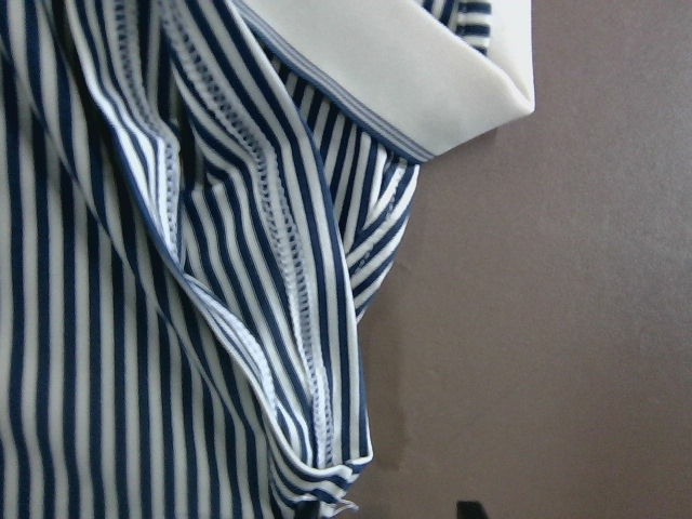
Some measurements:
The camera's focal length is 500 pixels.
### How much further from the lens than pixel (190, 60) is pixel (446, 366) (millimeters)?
About 40 mm.

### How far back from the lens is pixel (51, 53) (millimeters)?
About 132 mm.

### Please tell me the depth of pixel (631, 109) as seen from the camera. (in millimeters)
About 190 mm.

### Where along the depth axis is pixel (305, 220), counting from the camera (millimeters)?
About 147 mm.

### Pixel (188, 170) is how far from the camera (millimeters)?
About 149 mm.

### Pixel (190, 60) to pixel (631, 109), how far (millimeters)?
About 160 mm.

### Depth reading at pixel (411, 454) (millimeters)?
About 179 mm.

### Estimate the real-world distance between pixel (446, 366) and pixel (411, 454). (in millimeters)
About 34 mm.

